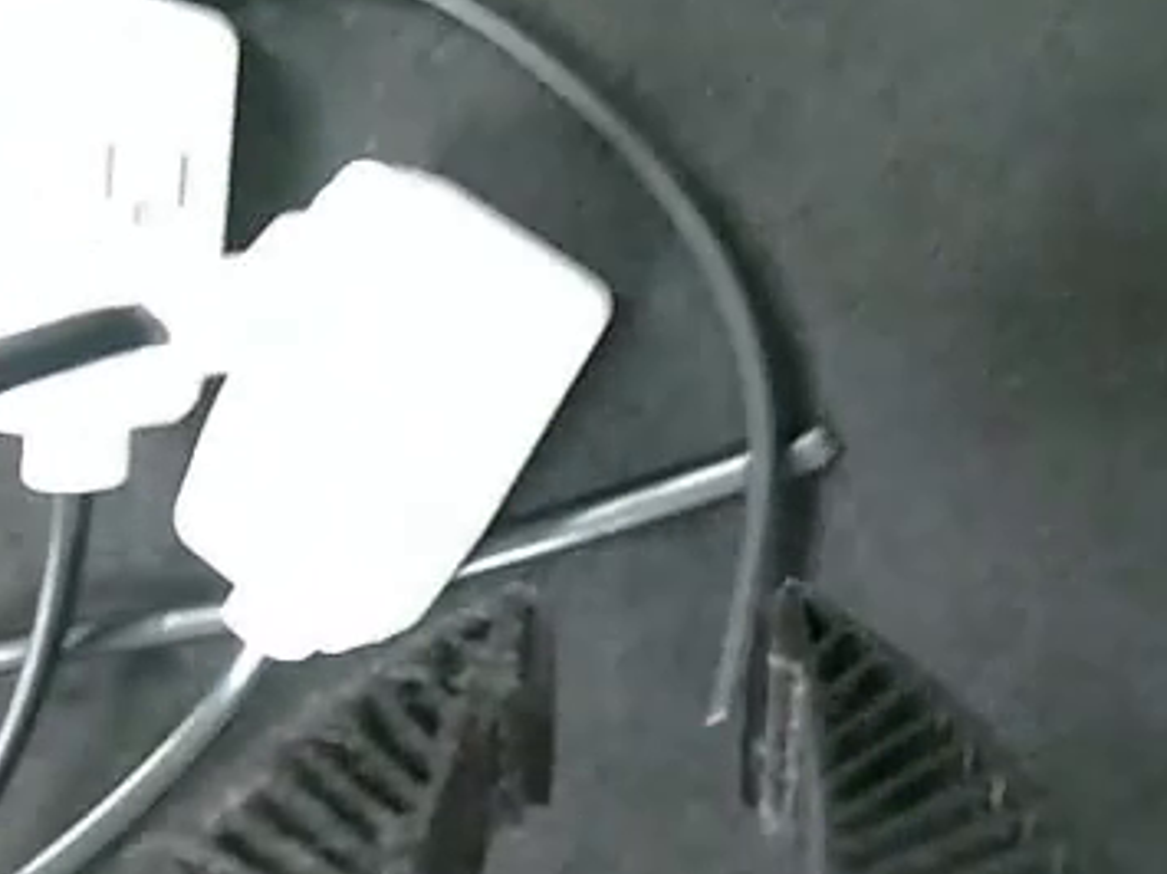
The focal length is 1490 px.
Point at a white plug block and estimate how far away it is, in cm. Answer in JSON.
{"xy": [399, 343], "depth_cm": 15.8}
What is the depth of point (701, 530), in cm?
17.6
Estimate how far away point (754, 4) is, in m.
0.164
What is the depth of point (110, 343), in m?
0.166
